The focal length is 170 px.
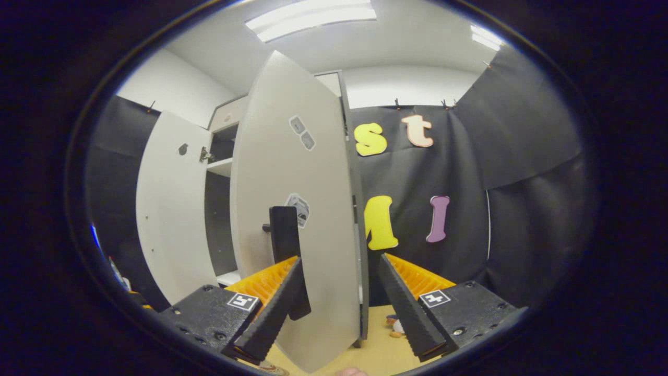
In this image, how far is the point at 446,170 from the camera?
0.790 metres

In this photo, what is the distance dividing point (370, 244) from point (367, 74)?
64.19 inches

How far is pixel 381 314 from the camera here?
0.654 metres

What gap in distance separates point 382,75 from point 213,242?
5.988 ft

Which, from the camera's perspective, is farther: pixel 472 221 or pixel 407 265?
pixel 472 221

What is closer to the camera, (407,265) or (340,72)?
(407,265)

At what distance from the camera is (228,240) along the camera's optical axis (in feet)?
1.741

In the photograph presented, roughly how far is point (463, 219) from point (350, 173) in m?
0.817

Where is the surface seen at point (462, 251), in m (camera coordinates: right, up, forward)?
(0.764, -0.403, 0.722)

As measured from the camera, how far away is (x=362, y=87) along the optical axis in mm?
1147

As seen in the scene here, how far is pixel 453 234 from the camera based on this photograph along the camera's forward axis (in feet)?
2.471

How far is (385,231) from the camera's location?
0.805 meters

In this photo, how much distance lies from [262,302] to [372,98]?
1.362 m

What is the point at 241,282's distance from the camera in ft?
0.287

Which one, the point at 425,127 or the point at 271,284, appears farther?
the point at 425,127

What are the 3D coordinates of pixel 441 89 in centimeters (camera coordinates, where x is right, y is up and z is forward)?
(93.7, 102.6, 97.5)

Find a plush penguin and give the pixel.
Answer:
(395, 326)

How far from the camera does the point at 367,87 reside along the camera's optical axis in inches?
44.61
